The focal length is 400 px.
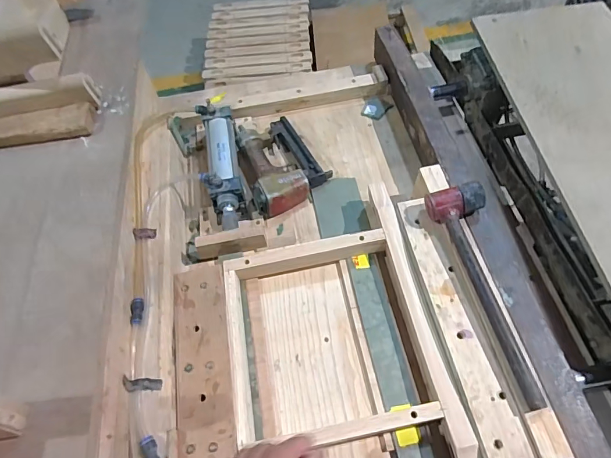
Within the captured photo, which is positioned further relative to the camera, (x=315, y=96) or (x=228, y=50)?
(x=228, y=50)

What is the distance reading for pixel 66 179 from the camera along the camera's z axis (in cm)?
64.6

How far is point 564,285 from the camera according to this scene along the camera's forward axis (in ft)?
2.180

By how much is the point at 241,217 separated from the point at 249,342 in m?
0.240

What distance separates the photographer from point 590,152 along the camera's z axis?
637 millimetres

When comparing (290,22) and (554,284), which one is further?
(290,22)

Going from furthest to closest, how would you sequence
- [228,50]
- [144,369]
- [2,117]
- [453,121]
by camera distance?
[228,50], [453,121], [2,117], [144,369]

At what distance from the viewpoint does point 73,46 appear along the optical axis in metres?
0.845

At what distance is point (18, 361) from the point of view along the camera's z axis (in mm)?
499

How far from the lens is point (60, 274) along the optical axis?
0.566 metres

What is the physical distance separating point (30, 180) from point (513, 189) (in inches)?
33.11

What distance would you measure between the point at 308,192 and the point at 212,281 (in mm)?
264

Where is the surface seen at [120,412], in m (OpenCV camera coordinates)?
(-0.235, 0.233, 0.508)

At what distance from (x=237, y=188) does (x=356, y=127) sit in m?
0.315

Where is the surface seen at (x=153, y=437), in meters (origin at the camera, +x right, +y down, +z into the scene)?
(-0.191, 0.262, 0.505)

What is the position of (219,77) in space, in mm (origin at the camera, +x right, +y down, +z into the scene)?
(-388, -679, 1800)

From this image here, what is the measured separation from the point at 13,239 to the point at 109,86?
326 millimetres

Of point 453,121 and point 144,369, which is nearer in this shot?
point 144,369

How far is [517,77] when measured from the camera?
0.733 metres

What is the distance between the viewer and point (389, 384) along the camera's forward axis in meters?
0.577

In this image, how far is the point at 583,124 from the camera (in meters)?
0.676

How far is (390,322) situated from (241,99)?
579mm

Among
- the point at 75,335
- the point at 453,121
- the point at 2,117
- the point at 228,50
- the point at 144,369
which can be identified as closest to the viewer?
the point at 75,335
